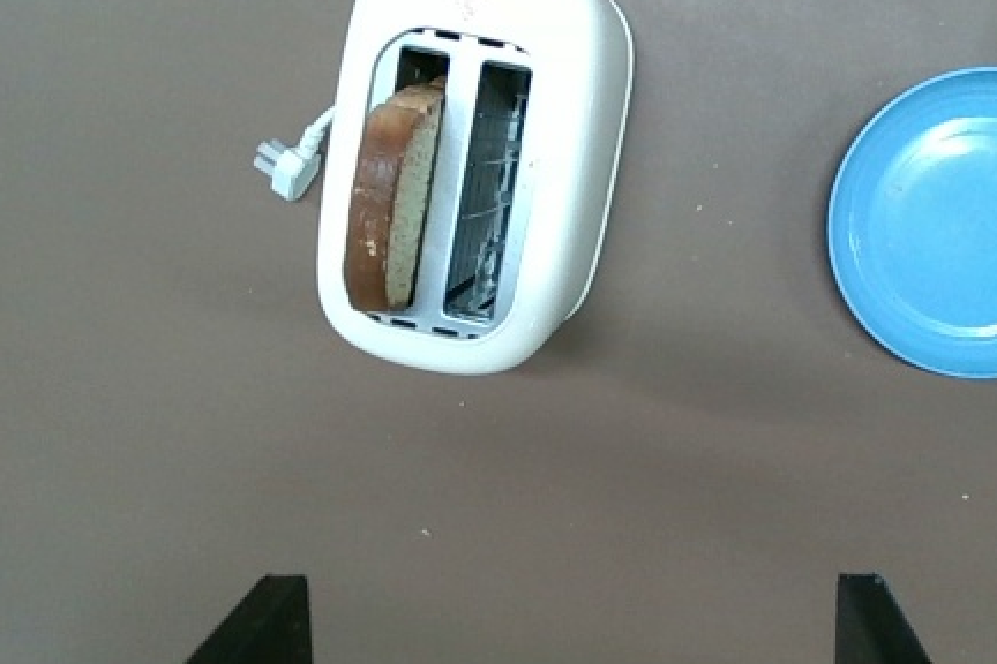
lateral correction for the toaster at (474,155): left
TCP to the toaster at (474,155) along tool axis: 29.6 centimetres
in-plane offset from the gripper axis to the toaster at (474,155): left by 7.0 centimetres / up by 8.8 centimetres
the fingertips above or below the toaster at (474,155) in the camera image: below
